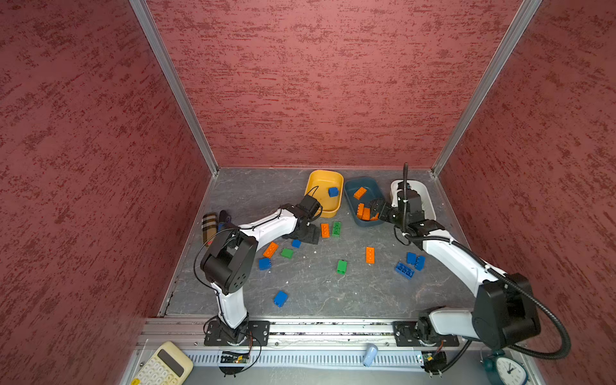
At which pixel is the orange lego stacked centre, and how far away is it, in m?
(361, 206), 1.048 m
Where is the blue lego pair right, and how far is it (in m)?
(418, 261), 0.897 m
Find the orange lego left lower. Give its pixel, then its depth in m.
(271, 250), 0.939 m
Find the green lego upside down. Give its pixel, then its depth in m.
(337, 225), 1.003 m
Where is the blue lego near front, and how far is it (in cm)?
(280, 297), 83.3 cm
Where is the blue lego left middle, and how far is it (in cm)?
(264, 263), 88.9 cm
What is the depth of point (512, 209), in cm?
79.5
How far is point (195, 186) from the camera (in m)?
1.099
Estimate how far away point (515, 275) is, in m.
0.446
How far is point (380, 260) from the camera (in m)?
0.927
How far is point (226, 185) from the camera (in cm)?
117.1
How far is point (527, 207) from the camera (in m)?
0.740
